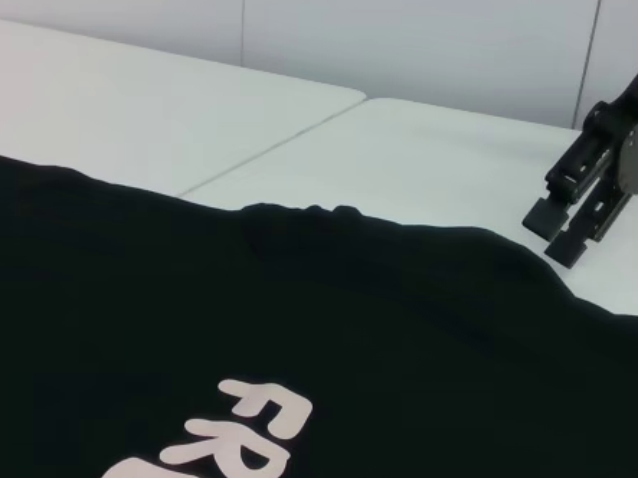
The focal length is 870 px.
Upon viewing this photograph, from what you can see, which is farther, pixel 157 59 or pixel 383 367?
pixel 157 59

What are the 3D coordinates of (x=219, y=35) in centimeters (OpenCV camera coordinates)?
(-10.7, -22.0, 95.1)

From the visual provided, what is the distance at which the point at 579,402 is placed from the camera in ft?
1.334

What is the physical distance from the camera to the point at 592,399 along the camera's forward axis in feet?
1.340

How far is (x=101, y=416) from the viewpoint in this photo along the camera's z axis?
0.368m

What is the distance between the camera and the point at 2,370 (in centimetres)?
39.5

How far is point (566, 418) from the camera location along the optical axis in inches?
15.49

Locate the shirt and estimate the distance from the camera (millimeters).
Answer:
(138, 346), 421 millimeters

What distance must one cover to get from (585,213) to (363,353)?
183 millimetres

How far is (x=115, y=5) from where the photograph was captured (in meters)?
0.978

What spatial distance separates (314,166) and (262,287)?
22.2cm

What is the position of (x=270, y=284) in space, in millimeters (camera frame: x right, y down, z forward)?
(-27, 25, 490)

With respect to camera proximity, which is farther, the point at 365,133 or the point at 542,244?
the point at 365,133

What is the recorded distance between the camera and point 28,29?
1.012 m

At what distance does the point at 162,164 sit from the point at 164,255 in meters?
0.158

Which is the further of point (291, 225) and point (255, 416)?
point (291, 225)

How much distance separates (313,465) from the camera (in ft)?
1.147

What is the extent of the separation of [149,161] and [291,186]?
10.9 centimetres
